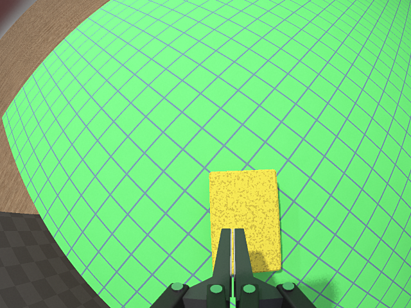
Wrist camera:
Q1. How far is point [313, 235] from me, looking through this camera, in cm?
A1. 20.6 centimetres

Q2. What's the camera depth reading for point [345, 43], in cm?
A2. 27.0 centimetres

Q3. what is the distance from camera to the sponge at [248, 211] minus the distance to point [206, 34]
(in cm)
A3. -10.1 centimetres

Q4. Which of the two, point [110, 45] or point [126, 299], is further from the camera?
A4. point [110, 45]

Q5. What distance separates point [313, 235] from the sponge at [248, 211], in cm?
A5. 9.2 centimetres

